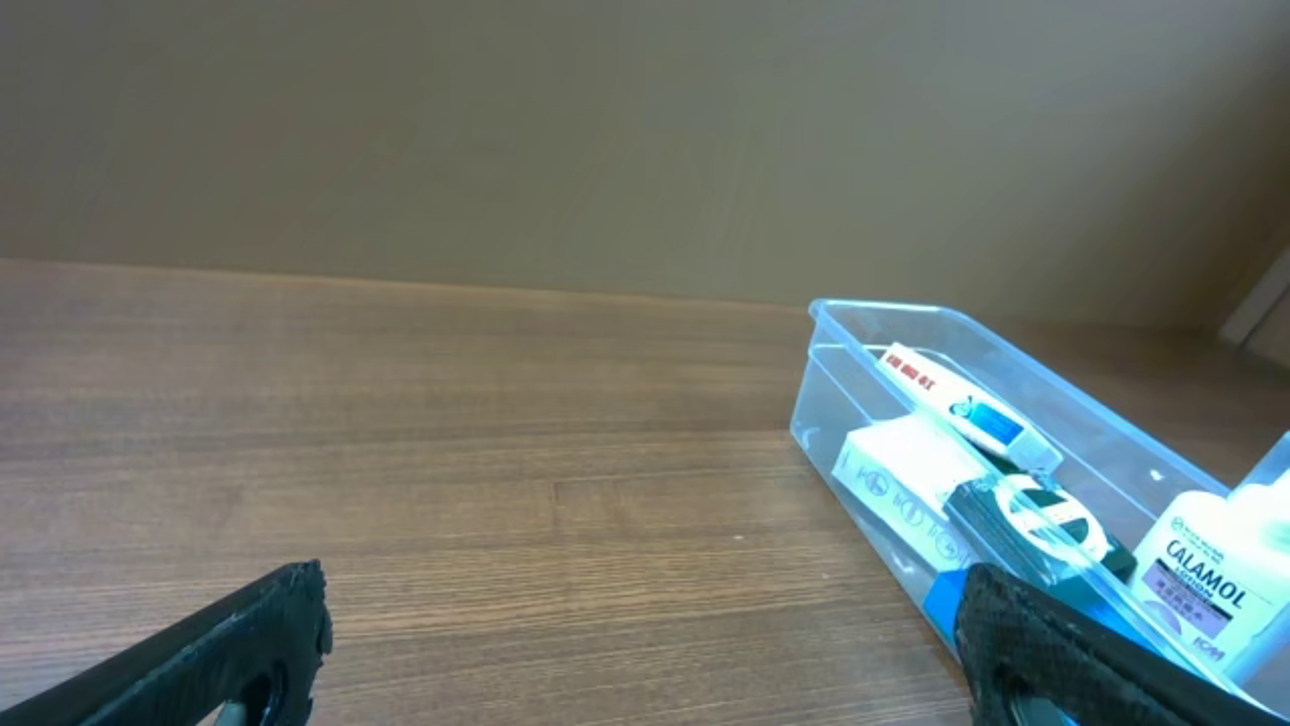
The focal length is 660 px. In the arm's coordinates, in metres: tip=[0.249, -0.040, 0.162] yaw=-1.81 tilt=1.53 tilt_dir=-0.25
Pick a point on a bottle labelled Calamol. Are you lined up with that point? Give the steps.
Bottle labelled Calamol: at (1194, 571)
Spot straight below the gripper: below the image
Offset right in the image ≈ 0.273 m
Offset up in the image ≈ 0.147 m
Image right, in the arm's axes = (cos(yaw), sin(yaw)) = (cos(-1.81), sin(-1.81)) = (-0.237, -0.972)
Image up, in the arm's axes = (-sin(yaw), cos(yaw)) = (0.972, -0.237)
Move = offset right × image right + offset up × image up = 0.273 × (-0.237, -0.972) + 0.147 × (0.972, -0.237) = (0.078, -0.300) m
Target = tip + move = (0.249, -0.040) + (0.078, -0.300) = (0.327, -0.340) m
Length of the move = √(0.078² + (-0.300)²) = 0.310 m
Lined up (within 0.02 m)? 0.310 ≥ 0.02, so no
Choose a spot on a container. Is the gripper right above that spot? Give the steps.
Container: at (847, 394)
Spot straight below the gripper: below the image
Offset right in the image ≈ 0.148 m
Offset up in the image ≈ 0.282 m
Image right, in the arm's axes = (cos(yaw), sin(yaw)) = (cos(-1.81), sin(-1.81)) = (-0.237, -0.972)
Image up, in the arm's axes = (-sin(yaw), cos(yaw)) = (0.972, -0.237)
Move = offset right × image right + offset up × image up = 0.148 × (-0.237, -0.972) + 0.282 × (0.972, -0.237) = (0.239, -0.211) m
Target = tip + move = (0.249, -0.040) + (0.239, -0.211) = (0.488, -0.251) m
Length of the move = √(0.239² + (-0.211)²) = 0.319 m
Lined up (within 0.02 m)? 0.319 ≥ 0.02, so no
